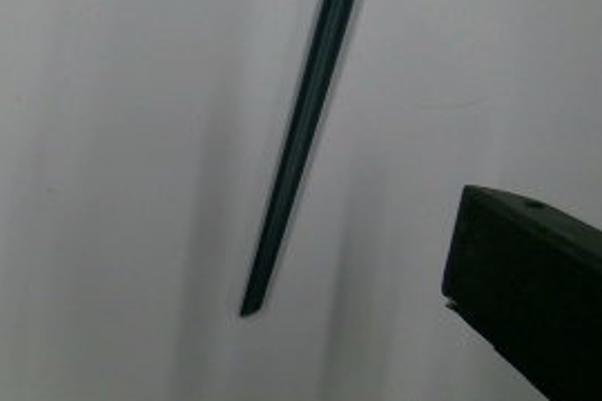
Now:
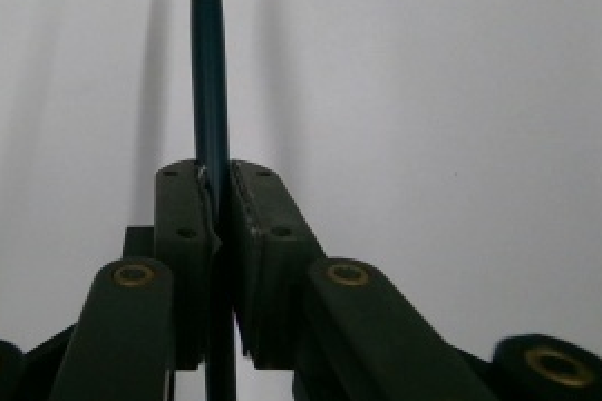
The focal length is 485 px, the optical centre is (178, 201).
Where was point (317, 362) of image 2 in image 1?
on the gripper
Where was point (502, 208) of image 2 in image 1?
out of view
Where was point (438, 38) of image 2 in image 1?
out of view
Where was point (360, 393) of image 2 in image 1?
on the gripper
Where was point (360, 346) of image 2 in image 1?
on the gripper
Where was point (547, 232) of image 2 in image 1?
out of view
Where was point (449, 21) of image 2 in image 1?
out of view
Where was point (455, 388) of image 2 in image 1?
on the gripper
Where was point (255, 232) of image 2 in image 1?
on the gripper
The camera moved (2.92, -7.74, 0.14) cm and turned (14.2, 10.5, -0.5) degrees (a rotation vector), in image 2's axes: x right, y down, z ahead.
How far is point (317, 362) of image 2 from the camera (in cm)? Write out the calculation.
Same point in image 1: it moves with the camera, so can't triangulate
Estimated depth ~ 7.2 cm
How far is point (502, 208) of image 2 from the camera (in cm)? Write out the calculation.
Same point in image 1: out of view, so can't triangulate
Estimated depth ~ 15.6 cm
